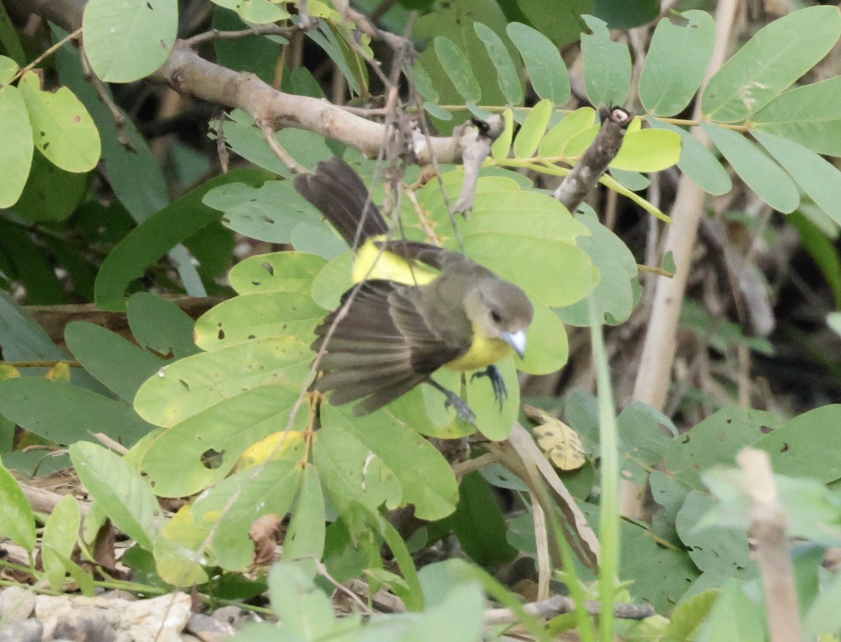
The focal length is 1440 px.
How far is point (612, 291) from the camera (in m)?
0.646
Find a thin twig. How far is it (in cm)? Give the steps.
Location: (562, 608)
Endpoints: (484, 613), (652, 607)
Size in pixels = sqrt((652 - 484)^2 + (613 - 607)^2) = 168 px
Real size ≈ 6.4 cm
Distance from the camera = focal length * real size / size in pixels = 1440 * 6.4 / 168 = 54.9 cm
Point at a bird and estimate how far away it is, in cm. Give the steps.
Location: (405, 308)
Endpoints: (297, 176), (501, 406)
Size in pixels = sqrt((501 - 297)^2 + (406 - 176)^2) = 307 px
Real size ≈ 13.9 cm
Distance from the camera = focal length * real size / size in pixels = 1440 * 13.9 / 307 = 65.2 cm
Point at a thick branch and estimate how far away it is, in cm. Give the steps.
Location: (594, 158)
Endpoints: (565, 205), (625, 109)
Size in pixels = sqrt((625 - 565)^2 + (205 - 109)^2) = 113 px
Real size ≈ 4.6 cm
Distance from the camera = focal length * real size / size in pixels = 1440 * 4.6 / 113 = 58.6 cm
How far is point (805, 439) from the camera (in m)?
0.673
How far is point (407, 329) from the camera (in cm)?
65.8
